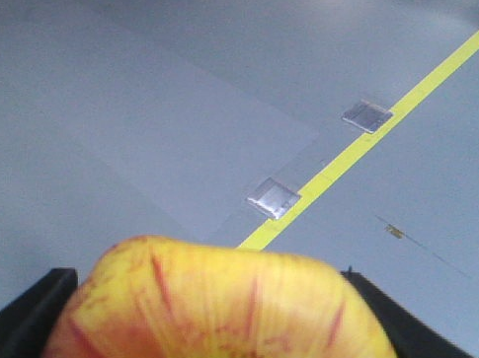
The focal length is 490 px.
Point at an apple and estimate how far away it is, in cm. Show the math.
Location: (184, 339)
Endpoints: (50, 336), (385, 336)
Size in pixels = 385 - 50 = 335 px
Real size ≈ 6.1 cm
Depth = focal length * real size / size in pixels = 490 * 6.1 / 335 = 8.9 cm
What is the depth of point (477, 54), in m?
1.70
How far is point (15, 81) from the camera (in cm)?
195.5
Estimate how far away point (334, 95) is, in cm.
166.2
